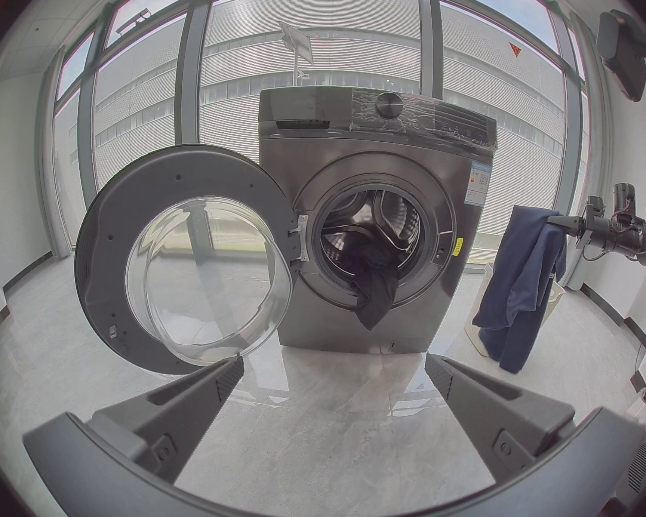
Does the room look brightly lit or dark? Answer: Brightly lit
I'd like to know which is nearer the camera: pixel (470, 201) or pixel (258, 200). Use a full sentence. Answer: Comparing pixel (470, 201) and pixel (258, 200), the smaller distance from the camera belongs to pixel (258, 200).
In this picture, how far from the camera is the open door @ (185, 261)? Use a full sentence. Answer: Looking through the camera, the open door @ (185, 261) is about 28.0 centimeters away.
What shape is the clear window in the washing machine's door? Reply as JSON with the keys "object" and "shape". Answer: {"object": "washing machine door window", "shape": "round"}
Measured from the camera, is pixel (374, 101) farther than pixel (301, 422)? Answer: No
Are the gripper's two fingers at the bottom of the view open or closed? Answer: Open
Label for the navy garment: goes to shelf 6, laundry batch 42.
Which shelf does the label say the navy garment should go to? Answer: The label says it should go to shelf 6.
